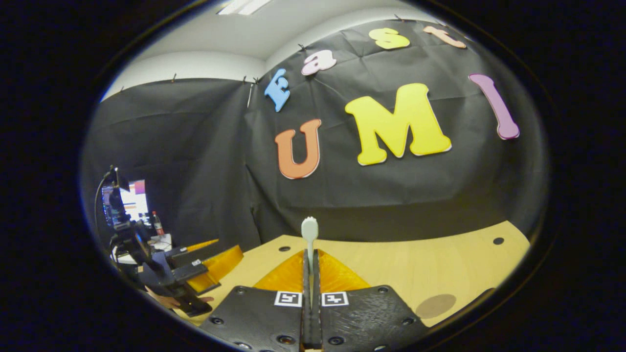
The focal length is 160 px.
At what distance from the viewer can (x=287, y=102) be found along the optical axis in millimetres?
831

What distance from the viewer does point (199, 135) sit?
81.4 centimetres

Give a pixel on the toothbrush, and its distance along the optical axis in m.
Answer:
[309, 234], 0.132 m

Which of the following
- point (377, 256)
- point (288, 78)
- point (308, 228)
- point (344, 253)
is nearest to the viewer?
point (308, 228)

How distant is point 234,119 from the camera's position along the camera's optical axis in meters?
0.97

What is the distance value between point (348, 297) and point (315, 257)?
2.57 inches

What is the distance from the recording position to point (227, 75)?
37.66 inches

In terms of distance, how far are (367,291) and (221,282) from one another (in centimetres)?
61.1

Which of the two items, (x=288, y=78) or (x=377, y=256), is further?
(x=288, y=78)

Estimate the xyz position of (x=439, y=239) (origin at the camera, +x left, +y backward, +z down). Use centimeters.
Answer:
(-45.8, -39.9, 24.6)

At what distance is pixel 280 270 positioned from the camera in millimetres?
101

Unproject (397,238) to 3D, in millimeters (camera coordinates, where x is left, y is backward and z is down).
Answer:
(-322, -516, 258)

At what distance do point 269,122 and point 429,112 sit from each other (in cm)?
89.5

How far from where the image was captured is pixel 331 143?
676mm

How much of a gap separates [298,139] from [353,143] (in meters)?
0.31

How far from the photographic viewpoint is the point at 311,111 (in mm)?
736

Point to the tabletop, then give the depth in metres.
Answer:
[391,269], 0.349 metres

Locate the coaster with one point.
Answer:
(435, 305)

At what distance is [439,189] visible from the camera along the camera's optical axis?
416 millimetres

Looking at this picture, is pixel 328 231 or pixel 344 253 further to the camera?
pixel 328 231
